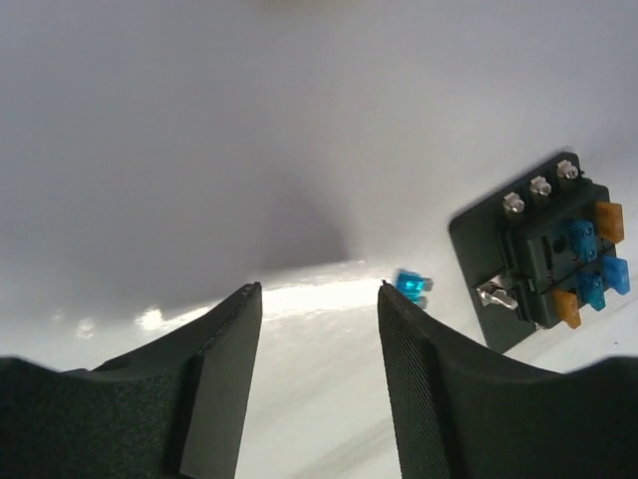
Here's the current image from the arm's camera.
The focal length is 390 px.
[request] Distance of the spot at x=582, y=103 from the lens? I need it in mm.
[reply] 173 mm
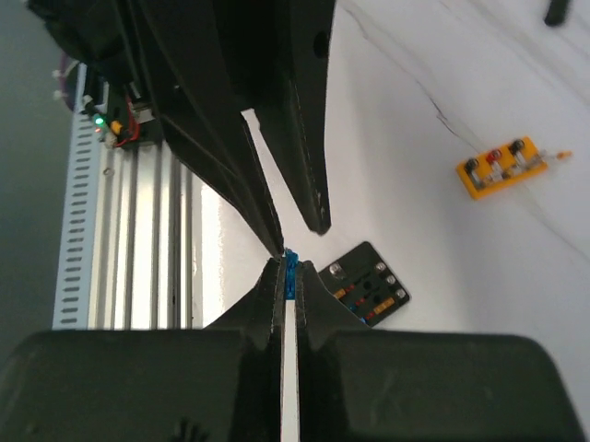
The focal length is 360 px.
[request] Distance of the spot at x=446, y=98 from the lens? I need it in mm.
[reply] 389 mm
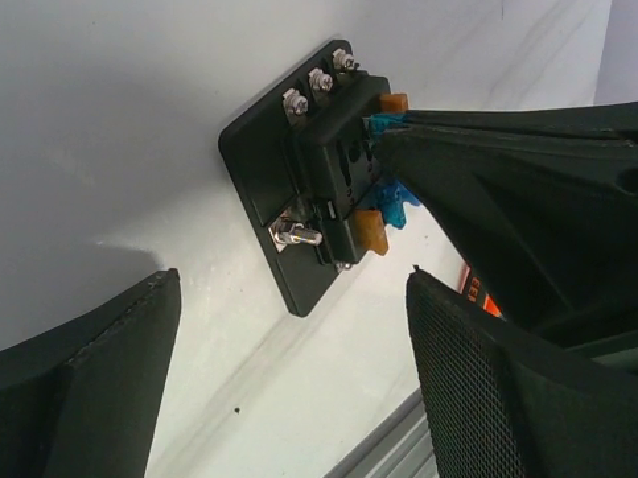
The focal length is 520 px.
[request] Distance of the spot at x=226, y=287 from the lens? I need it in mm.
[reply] 172 mm
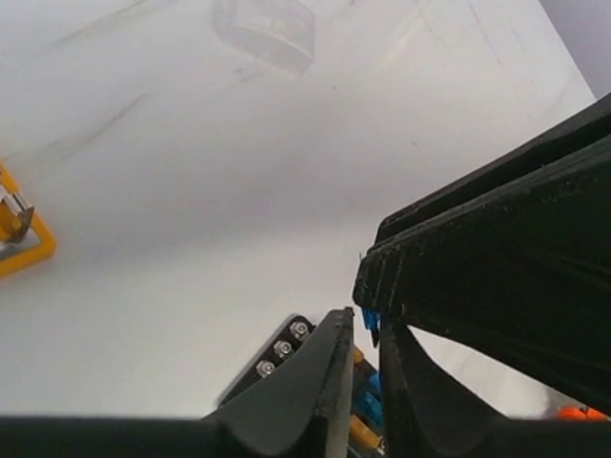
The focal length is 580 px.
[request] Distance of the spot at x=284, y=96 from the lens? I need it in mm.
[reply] 393 mm
